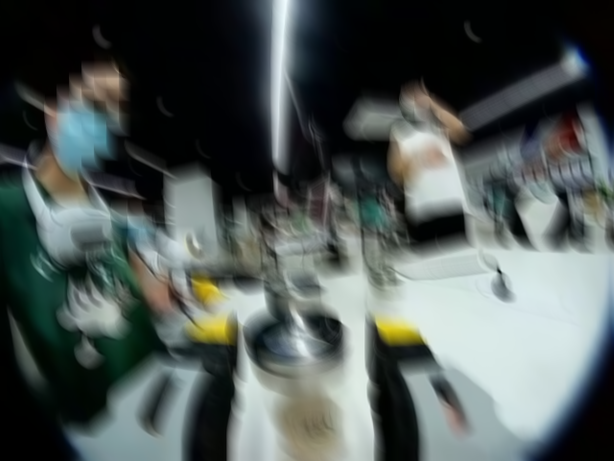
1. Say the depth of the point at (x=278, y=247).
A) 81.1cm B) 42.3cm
A)
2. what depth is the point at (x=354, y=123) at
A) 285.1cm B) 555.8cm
A)
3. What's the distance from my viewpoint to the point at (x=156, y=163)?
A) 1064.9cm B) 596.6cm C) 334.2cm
C)
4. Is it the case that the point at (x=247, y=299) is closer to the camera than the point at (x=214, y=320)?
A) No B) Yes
A)
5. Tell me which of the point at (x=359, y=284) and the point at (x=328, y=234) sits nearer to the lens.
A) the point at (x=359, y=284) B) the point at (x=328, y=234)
A)
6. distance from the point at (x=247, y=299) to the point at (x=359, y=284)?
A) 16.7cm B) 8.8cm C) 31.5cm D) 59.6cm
C)
